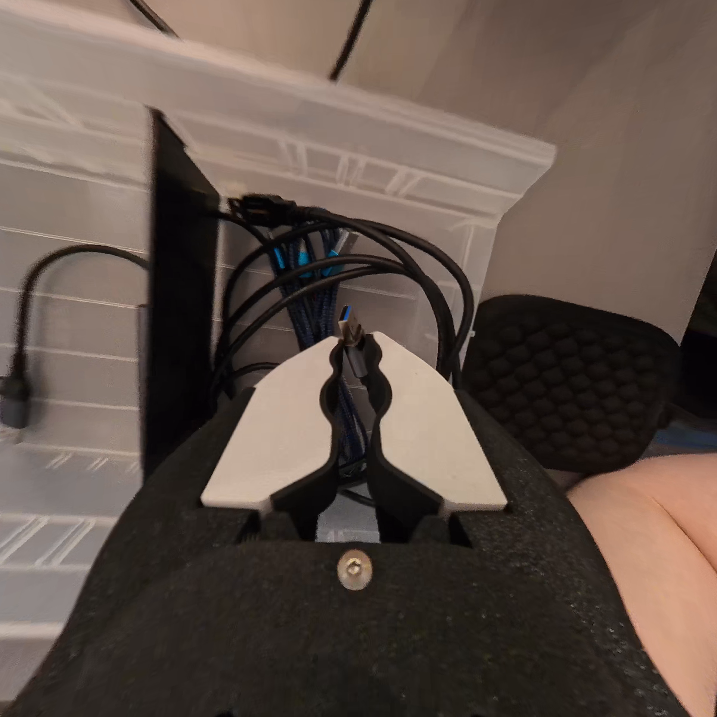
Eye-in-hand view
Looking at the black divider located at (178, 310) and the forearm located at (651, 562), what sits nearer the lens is the black divider.
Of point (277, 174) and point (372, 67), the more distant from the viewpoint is point (372, 67).
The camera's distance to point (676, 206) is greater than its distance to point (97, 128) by 92 millimetres.
